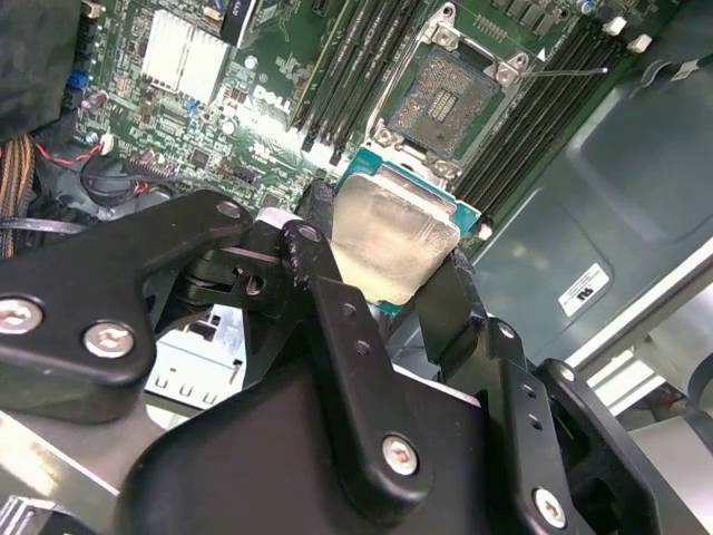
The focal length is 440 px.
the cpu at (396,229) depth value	14.1 centimetres
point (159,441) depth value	5.8 centimetres
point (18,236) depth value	26.2 centimetres
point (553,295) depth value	25.9 centimetres
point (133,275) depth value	7.2 centimetres
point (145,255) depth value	7.7 centimetres
